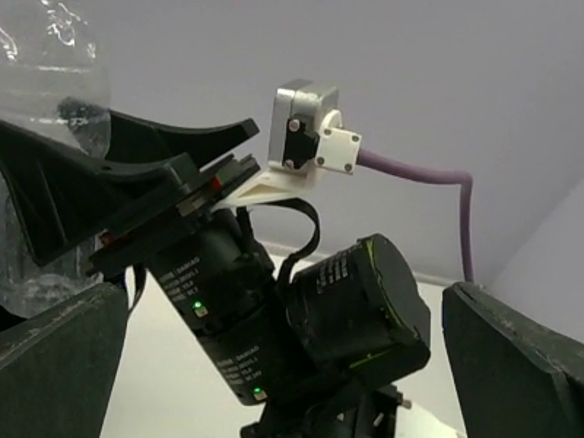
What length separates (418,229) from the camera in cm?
107.1

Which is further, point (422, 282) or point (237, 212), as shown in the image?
point (422, 282)

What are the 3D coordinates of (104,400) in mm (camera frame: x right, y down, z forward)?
(-44, 43, 135)

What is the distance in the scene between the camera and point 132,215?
26.2 centimetres

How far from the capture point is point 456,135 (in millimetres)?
938

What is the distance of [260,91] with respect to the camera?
31.93 inches

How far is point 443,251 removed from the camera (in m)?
1.126

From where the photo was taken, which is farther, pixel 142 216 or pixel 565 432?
pixel 142 216

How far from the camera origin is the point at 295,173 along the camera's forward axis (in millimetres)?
268

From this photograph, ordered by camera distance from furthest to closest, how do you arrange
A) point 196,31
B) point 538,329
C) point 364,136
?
point 364,136
point 196,31
point 538,329

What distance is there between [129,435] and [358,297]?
16.89 inches

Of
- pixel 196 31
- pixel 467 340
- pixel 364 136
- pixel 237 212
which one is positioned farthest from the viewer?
pixel 364 136

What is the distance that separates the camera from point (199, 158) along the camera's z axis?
1.082 ft

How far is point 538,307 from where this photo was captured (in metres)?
1.086

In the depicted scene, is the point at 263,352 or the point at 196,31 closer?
the point at 263,352

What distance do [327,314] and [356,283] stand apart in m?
0.021

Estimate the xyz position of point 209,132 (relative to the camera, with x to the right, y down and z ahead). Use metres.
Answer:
(-0.046, -0.049, 0.325)

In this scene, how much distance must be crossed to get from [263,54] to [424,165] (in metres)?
0.350

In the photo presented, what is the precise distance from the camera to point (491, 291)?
1.210 metres

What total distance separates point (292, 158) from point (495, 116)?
75.7 centimetres

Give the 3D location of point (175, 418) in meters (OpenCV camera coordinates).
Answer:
(-0.129, 0.222, 0.635)

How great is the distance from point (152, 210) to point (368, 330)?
4.47 inches

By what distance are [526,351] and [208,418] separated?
612 millimetres
